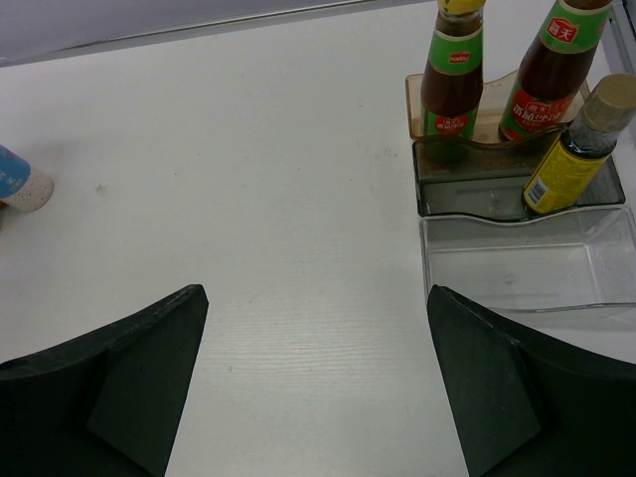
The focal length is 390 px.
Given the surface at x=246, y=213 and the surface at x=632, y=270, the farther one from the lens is the surface at x=246, y=213.
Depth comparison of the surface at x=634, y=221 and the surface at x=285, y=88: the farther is the surface at x=285, y=88.
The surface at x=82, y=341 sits 9.1 cm from the camera.
